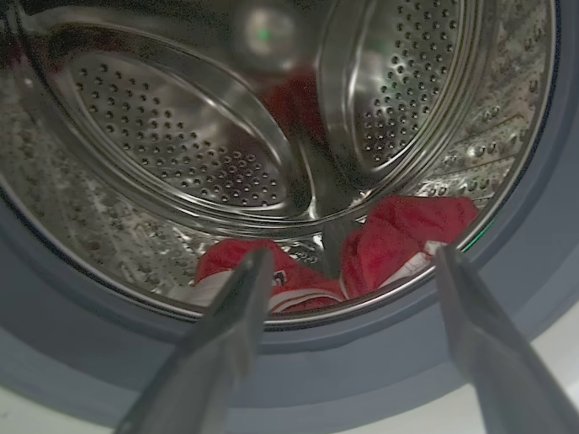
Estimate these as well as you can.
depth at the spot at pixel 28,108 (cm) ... 48
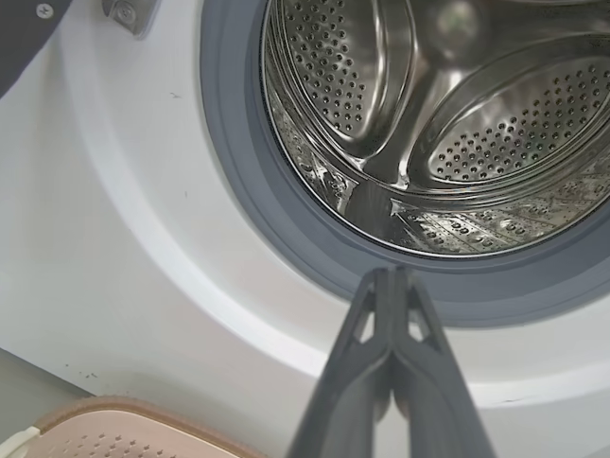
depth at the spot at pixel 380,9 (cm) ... 62
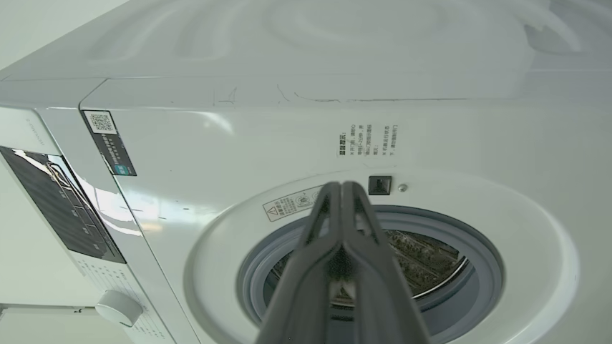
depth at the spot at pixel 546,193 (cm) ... 31
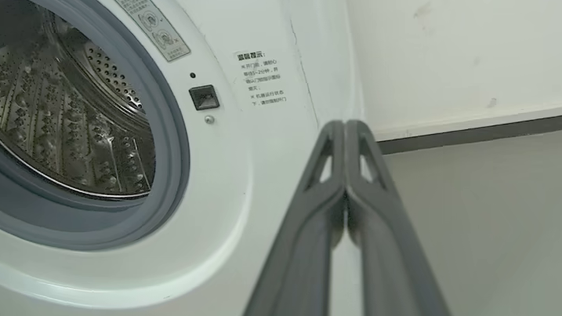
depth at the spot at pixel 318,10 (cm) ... 41
